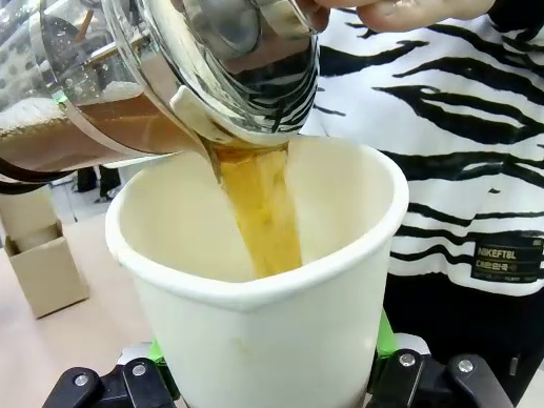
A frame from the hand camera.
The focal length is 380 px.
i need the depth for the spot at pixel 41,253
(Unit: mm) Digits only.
415
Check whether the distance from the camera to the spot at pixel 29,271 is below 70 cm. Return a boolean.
true
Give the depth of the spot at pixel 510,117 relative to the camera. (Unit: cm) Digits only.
25.9
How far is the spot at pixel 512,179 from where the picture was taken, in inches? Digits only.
10.6
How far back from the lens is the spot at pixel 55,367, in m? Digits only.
0.333
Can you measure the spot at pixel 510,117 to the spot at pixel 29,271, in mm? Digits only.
539
